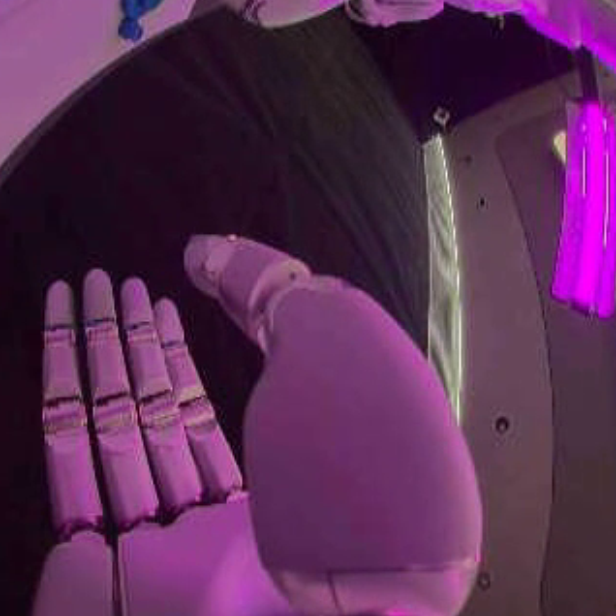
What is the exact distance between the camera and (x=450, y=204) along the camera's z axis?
2010mm

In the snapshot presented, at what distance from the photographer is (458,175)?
1.993m

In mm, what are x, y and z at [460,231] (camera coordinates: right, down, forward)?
(1215, -497, 1899)

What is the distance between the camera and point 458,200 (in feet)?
6.430

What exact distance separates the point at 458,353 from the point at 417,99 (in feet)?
5.626

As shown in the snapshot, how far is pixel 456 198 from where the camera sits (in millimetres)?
1976

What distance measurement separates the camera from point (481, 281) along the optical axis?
168.2 cm

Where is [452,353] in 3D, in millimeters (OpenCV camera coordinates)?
(1031, 228, 1712)

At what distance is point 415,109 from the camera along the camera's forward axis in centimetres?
207.7

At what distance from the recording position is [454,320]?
1.781 metres

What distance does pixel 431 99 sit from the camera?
195.2 centimetres

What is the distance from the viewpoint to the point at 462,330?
1719mm

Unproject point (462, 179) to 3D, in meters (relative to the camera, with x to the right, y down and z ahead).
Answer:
(1.315, -0.872, 1.953)
